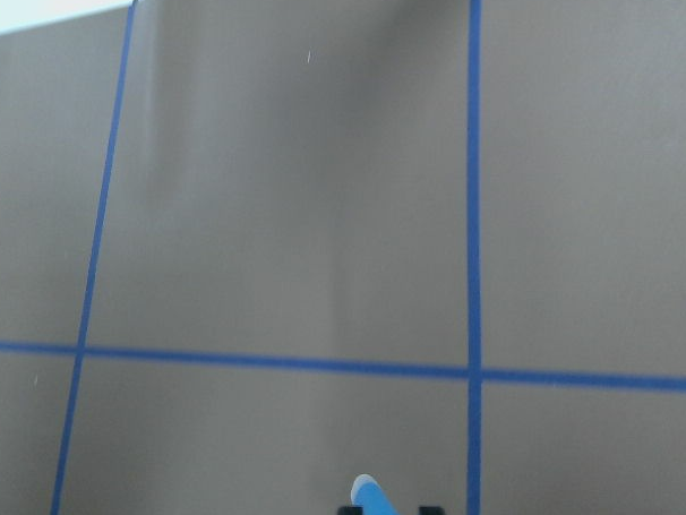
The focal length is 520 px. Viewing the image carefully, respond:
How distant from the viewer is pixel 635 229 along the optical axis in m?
0.38

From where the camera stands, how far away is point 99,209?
559mm

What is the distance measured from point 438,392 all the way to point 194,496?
241mm

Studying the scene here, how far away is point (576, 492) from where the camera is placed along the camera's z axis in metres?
0.37

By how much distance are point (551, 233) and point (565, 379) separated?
0.11m

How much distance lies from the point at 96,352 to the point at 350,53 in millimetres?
386

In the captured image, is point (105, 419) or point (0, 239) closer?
point (105, 419)

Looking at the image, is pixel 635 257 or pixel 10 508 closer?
pixel 635 257

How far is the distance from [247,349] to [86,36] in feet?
1.39

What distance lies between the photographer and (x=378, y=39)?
0.47 metres

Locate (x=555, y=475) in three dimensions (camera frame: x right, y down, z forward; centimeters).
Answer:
(15.1, 15.6, 37.2)

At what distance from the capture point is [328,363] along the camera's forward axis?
1.455ft

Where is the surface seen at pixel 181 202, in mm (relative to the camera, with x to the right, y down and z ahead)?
(-161, -56, 523)

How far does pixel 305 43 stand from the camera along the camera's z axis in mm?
500

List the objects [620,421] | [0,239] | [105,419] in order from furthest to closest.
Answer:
[0,239], [105,419], [620,421]

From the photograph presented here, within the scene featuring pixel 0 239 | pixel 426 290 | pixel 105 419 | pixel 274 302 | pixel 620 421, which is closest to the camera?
pixel 620 421

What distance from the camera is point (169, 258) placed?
1.698 ft

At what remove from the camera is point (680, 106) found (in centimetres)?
37.9

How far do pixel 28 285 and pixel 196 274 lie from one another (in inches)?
8.59

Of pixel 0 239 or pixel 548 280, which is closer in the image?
pixel 548 280

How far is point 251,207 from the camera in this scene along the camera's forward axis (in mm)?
494

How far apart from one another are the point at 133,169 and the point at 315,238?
0.23 m

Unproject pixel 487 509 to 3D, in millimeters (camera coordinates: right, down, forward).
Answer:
(106, 185, 384)
